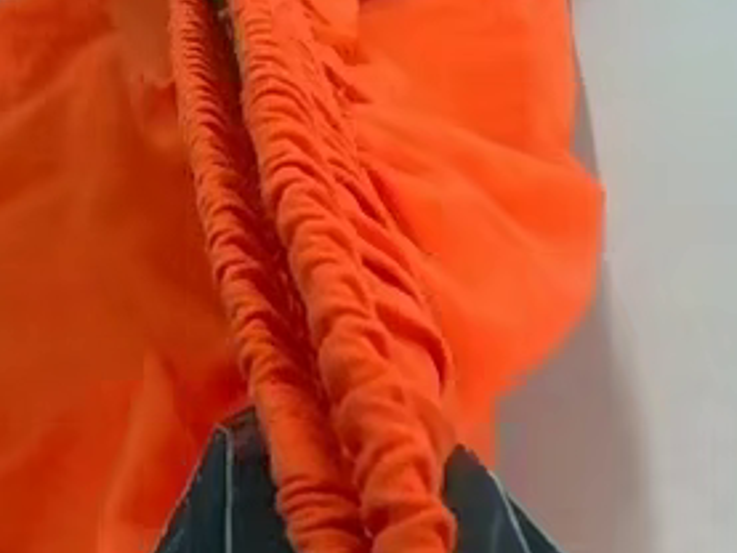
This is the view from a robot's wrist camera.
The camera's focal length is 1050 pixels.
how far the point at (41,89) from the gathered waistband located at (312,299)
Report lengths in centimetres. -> 26.1 centimetres
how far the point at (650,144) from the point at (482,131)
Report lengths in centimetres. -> 6.7 centimetres
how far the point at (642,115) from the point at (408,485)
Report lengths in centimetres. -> 28.4 centimetres
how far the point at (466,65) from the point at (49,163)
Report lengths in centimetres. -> 11.8 centimetres
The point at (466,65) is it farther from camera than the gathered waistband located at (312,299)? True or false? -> true
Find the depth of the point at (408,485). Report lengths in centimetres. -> 6.7 centimetres
